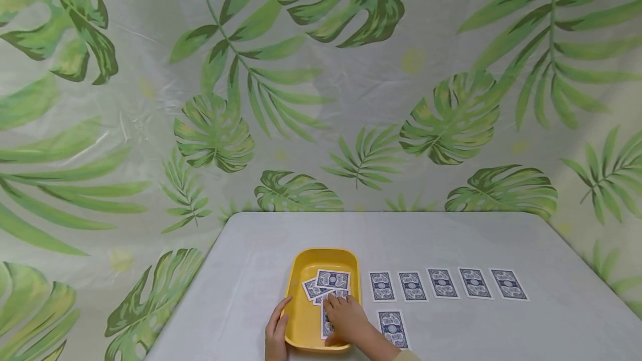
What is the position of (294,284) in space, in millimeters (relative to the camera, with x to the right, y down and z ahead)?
(-56, 285, 608)

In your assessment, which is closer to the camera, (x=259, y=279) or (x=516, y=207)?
(x=259, y=279)

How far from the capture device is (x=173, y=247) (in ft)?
1.825

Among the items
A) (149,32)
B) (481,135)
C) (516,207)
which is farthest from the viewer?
(516,207)

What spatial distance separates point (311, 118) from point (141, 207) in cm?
42.2

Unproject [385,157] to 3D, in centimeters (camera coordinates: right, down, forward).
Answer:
(19.1, -7.7, 67.0)

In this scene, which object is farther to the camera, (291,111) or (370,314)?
(291,111)

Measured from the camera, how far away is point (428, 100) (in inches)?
22.42

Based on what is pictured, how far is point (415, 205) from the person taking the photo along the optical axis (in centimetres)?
78.5

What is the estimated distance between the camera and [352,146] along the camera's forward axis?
65.0cm

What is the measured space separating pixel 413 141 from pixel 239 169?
51.8 cm

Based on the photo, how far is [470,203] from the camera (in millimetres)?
757

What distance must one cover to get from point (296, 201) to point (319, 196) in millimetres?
84

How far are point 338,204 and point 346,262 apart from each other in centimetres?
24.4

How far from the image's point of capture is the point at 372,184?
2.439 ft

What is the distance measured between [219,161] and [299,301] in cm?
48.2

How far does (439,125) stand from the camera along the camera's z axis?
613 millimetres

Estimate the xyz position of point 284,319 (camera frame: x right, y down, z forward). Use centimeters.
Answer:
(-6.3, 30.3, 48.1)

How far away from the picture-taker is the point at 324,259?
61.9cm

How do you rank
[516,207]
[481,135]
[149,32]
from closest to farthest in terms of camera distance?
[149,32] < [481,135] < [516,207]

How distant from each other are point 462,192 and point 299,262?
528 millimetres

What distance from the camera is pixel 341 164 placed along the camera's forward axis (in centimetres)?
69.3

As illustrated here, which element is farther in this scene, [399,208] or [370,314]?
[399,208]
